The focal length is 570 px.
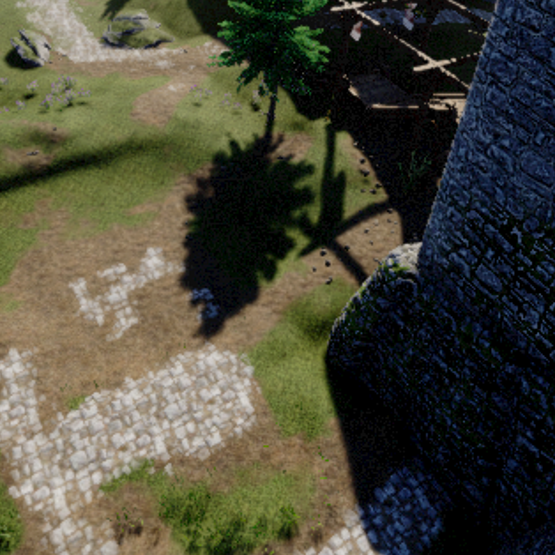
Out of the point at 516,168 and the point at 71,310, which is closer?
the point at 516,168

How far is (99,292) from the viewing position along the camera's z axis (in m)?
22.9

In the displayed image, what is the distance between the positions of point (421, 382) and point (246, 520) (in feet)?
20.0

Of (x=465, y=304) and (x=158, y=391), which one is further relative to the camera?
(x=158, y=391)

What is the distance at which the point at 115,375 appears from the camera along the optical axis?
66.8ft

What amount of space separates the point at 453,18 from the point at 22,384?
34.8 metres

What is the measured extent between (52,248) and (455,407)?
670 inches

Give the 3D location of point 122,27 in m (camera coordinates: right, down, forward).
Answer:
(-10.06, -16.49, 36.21)

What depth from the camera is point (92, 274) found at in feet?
77.2

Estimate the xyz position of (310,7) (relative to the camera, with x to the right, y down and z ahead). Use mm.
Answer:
(1543, -12924, 25258)

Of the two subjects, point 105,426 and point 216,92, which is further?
point 216,92

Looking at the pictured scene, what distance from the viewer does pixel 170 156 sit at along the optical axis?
2823 centimetres

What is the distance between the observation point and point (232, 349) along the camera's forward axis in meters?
21.0

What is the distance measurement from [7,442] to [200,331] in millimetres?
6384

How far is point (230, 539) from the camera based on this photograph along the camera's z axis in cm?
1681

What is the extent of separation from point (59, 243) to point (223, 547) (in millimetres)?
13937

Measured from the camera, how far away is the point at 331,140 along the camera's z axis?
28.9m

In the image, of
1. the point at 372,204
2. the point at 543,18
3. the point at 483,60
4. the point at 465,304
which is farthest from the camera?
the point at 372,204

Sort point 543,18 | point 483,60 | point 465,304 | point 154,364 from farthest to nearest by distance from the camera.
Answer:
point 154,364, point 465,304, point 483,60, point 543,18

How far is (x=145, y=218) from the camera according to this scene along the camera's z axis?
85.0 feet

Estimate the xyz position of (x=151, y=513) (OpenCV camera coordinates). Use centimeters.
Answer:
(-326, 617, 1750)

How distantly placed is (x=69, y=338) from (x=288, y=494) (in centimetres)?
934

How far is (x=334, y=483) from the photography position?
17.6 m
